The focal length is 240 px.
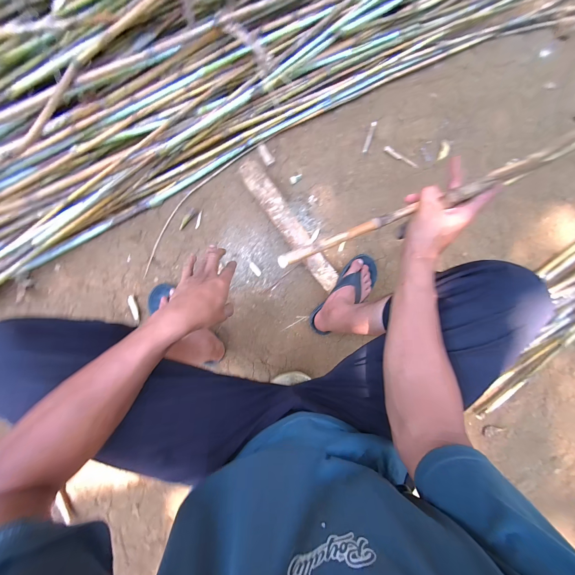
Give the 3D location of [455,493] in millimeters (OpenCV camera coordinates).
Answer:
(166, 204, 240)

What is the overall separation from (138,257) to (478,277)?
2.680 feet

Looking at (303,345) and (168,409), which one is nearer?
(168,409)

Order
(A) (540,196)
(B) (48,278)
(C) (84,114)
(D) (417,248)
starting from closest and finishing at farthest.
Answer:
(D) (417,248)
(C) (84,114)
(B) (48,278)
(A) (540,196)

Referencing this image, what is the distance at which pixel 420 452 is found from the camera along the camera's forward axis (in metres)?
0.291

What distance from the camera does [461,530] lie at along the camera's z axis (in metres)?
0.210

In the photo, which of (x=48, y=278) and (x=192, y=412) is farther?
(x=48, y=278)

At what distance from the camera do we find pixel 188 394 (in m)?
0.382

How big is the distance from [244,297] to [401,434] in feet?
1.808

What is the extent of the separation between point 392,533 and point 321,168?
840 mm

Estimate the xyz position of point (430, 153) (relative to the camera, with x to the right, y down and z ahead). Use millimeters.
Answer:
(506, -475, 859)

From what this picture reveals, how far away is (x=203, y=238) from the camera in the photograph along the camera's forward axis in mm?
750

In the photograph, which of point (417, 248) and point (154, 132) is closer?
point (417, 248)

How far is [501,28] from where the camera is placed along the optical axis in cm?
89.9

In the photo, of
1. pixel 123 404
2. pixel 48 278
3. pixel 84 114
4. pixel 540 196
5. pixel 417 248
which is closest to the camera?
pixel 123 404

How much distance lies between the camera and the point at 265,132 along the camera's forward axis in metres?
0.755

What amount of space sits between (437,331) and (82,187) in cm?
87.1

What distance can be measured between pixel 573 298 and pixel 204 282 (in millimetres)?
1248

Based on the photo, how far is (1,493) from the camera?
0.706 feet

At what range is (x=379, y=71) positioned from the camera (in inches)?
31.57

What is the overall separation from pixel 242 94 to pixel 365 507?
35.40 inches

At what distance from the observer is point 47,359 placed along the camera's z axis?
321mm

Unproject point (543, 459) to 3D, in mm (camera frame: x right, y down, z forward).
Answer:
(921, 620, 873)
